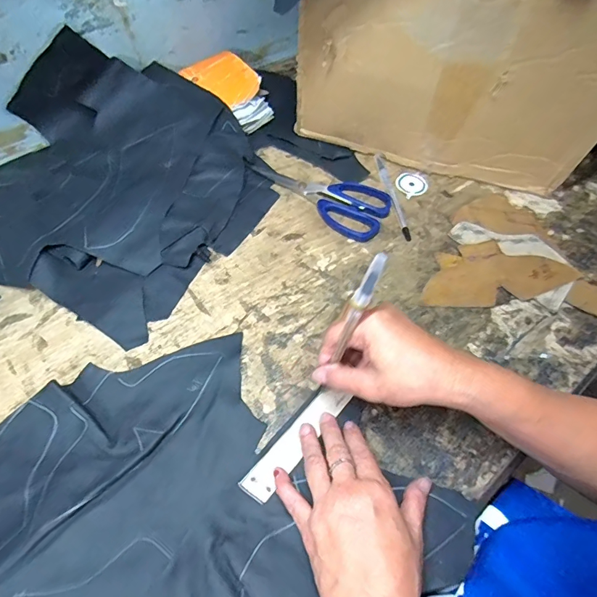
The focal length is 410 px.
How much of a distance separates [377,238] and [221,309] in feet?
0.650

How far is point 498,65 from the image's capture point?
40.4 cm

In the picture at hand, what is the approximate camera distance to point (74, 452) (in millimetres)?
327

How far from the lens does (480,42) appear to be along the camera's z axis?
1.284 feet

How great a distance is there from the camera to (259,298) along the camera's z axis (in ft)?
1.404

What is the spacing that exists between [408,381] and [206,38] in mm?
563

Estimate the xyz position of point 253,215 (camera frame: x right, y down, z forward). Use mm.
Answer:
(-54, -98, 490)

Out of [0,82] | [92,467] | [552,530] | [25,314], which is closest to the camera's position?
[552,530]

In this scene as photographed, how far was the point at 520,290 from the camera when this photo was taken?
44.3 cm

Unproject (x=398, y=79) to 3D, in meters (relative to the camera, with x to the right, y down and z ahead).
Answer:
(0.108, -0.237, 0.446)

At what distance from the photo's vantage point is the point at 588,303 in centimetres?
43.5

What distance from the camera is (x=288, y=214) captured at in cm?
49.6

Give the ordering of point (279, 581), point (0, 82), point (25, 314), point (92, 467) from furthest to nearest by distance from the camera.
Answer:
point (0, 82)
point (25, 314)
point (92, 467)
point (279, 581)

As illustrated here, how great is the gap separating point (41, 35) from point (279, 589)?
0.597 m

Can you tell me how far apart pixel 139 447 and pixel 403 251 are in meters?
0.333

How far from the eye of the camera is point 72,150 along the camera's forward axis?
51.6 cm

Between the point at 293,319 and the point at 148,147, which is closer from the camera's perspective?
the point at 293,319

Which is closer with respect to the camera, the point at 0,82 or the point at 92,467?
the point at 92,467

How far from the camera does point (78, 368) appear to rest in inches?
14.80

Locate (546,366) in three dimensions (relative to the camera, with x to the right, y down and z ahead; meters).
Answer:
(0.240, 0.066, 0.400)

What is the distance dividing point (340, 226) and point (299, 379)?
191 mm

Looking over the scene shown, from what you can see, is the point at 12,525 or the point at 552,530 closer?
the point at 552,530

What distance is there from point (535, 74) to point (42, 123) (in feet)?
1.868
